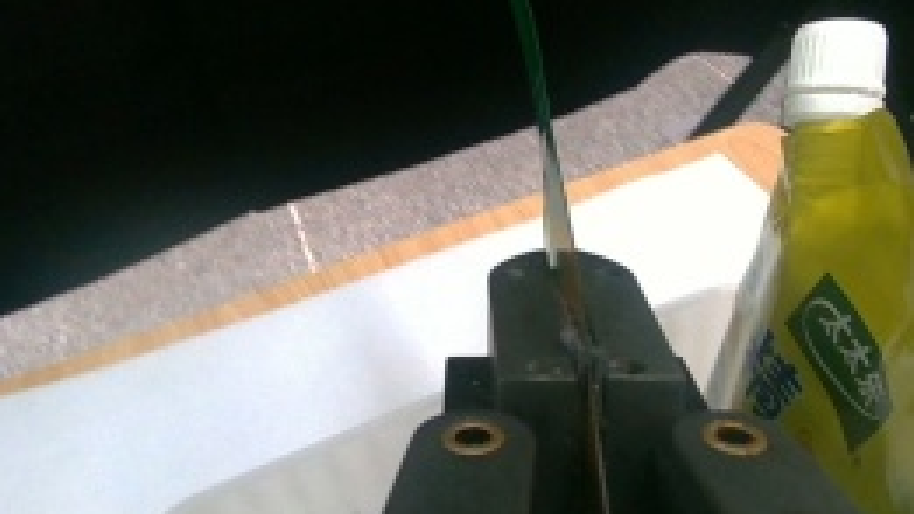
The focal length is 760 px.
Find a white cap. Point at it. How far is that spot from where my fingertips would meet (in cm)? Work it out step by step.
Where the fingertips would meet: at (548, 315), depth ~ 11.2 cm
White cap: at (838, 54), depth ~ 15.5 cm
Forward = object depth - fingertip depth = 15.5 - 11.2 = 4.3 cm
Right of the fingertips ~ 6.3 cm
Down from the fingertips ~ -5.1 cm
Total distance = sqrt(forward**2 + right**2 + down**2) = sqrt(4.3**2 + 6.3**2 + (-5.1)**2) = 9.2 cm
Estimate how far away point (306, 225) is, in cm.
149.9
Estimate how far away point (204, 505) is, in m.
0.242
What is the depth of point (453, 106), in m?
1.329
